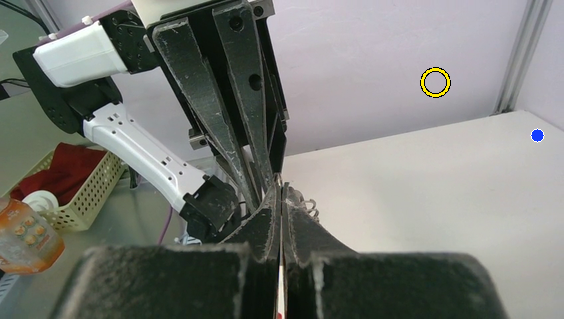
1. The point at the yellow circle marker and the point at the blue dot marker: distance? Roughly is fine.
Roughly 252 millimeters in a straight line.
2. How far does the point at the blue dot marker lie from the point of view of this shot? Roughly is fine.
Close to 647 millimeters.
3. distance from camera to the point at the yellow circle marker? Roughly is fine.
Roughly 736 millimeters.
